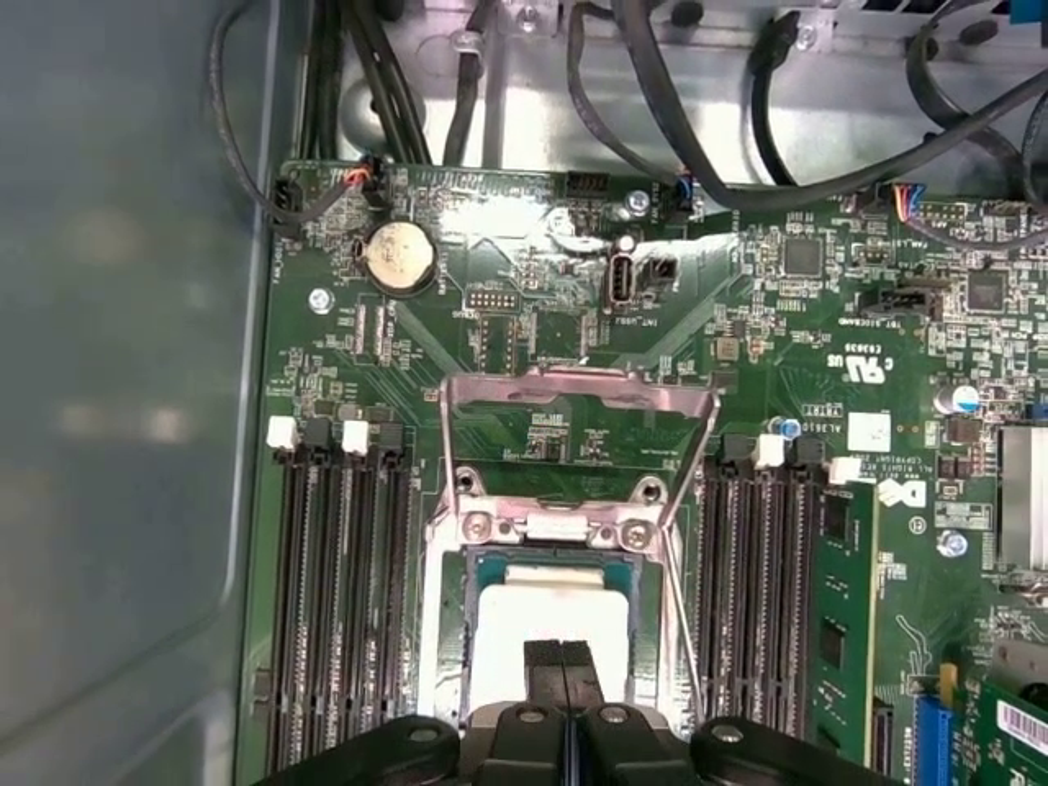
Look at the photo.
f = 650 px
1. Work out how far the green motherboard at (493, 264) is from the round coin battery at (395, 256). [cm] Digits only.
2.9
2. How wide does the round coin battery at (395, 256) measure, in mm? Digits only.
22
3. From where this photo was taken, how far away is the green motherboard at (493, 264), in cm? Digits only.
19.8
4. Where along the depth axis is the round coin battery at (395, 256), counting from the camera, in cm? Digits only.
19.2
